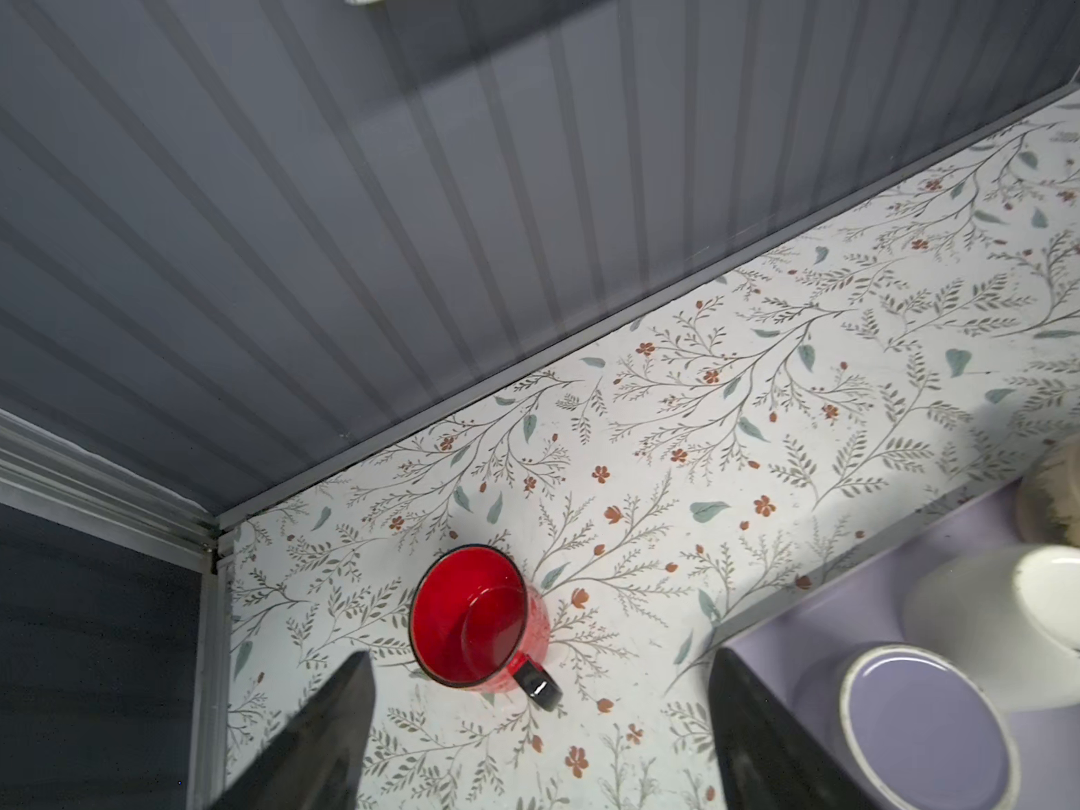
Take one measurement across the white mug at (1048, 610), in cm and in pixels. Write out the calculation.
Actual size ≈ 8.8 cm
Edges: (1040, 708), (1054, 546)
Size in pixels = √((1054 − 1040)² + (708 − 546)²) = 163 px
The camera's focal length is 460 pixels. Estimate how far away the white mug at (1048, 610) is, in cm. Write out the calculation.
Depth = focal length × actual size ÷ size in pixels = 460 × 8.8 ÷ 163 = 24.8 cm
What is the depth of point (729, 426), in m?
0.435
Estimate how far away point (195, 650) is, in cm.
50.3
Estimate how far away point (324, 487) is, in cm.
51.8
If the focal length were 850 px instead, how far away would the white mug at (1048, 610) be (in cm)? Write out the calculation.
Depth = focal length × actual size ÷ size in pixels = 850 × 8.8 ÷ 163 = 45.9 cm
